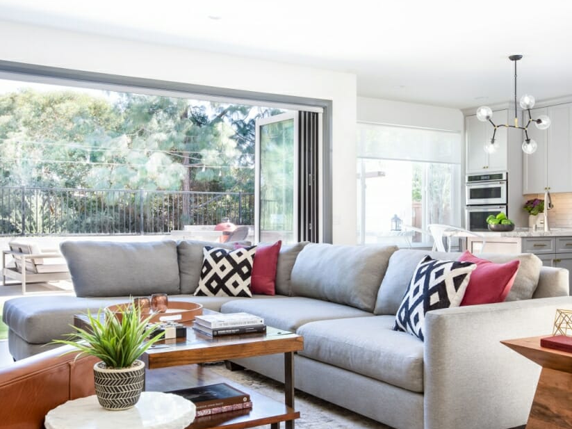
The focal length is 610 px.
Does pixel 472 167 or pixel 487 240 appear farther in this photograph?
pixel 472 167

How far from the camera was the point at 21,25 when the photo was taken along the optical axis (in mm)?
4855

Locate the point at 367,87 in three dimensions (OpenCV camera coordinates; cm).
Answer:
(96, -150, 724)

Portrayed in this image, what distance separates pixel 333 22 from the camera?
16.1 ft

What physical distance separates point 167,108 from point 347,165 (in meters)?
5.54

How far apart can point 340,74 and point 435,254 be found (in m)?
3.53

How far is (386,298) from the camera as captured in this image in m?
3.52

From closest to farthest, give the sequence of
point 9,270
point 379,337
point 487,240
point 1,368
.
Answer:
1. point 1,368
2. point 379,337
3. point 487,240
4. point 9,270

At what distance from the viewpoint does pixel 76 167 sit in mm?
10454

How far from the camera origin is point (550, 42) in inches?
214

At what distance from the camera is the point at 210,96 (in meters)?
5.80

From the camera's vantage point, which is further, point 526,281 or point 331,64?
point 331,64

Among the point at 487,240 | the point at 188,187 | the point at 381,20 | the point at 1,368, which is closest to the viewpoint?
the point at 1,368

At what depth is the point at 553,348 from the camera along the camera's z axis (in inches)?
85.2

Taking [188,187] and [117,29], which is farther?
[188,187]

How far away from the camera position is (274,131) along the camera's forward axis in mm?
7169

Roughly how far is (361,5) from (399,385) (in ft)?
9.76

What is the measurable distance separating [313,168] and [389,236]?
201 centimetres

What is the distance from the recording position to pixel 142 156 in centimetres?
1089

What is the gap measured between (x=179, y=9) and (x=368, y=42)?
5.78 feet

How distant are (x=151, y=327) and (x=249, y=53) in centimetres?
442

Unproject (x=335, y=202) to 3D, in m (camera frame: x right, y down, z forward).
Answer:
(0.52, -0.12, 6.48)

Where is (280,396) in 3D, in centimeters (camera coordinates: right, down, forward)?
(-3, 98, 329)
